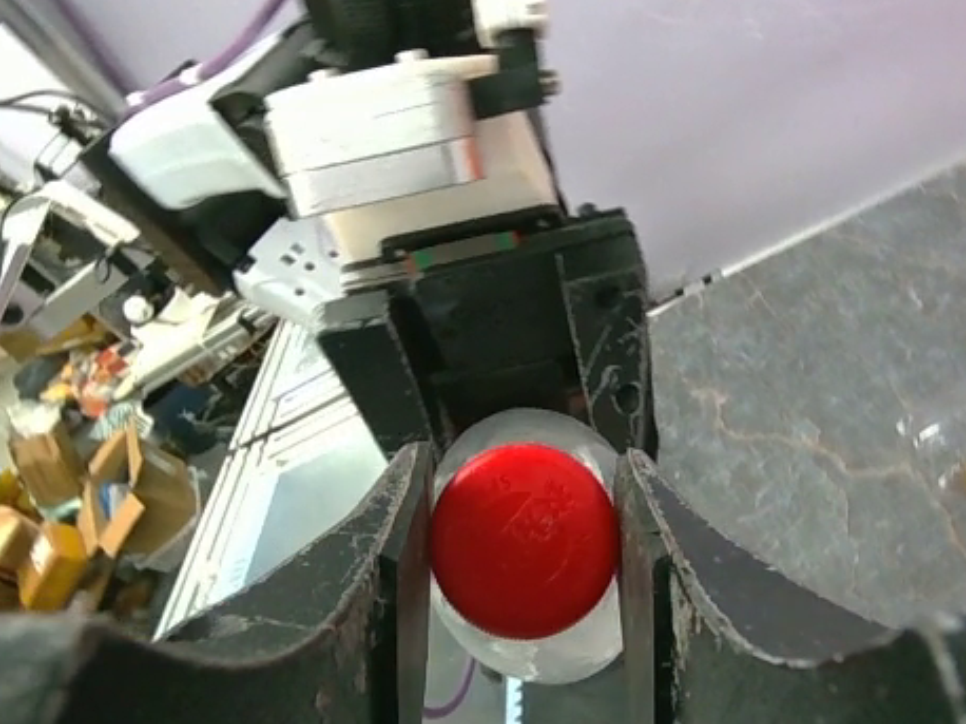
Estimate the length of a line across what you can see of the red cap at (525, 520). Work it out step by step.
Actual size ~ 3.1 cm
Edge pixels: (525, 444), (525, 638)
Size in the image = 638 - 444 = 194 px
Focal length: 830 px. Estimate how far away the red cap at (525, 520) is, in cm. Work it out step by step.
Distance from the camera = focal length * actual size / size in the image = 830 * 3.1 / 194 = 13.3 cm
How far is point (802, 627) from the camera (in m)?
0.072
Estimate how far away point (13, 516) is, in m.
2.513
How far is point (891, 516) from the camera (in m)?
0.508
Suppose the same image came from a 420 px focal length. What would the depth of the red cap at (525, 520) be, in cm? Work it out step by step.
Distance from the camera = focal length * actual size / size in the image = 420 * 3.1 / 194 = 6.7 cm
